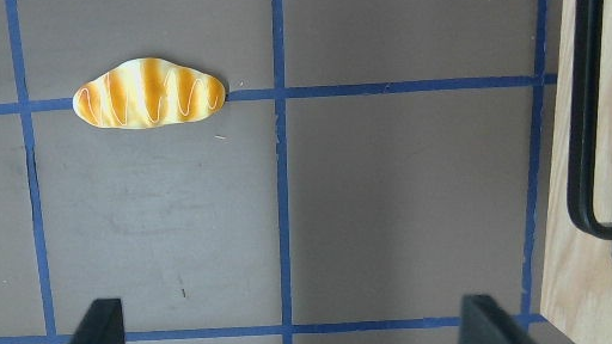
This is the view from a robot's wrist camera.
you're the gripper. is the handle less than 14cm from your fingertips? True or false?
false

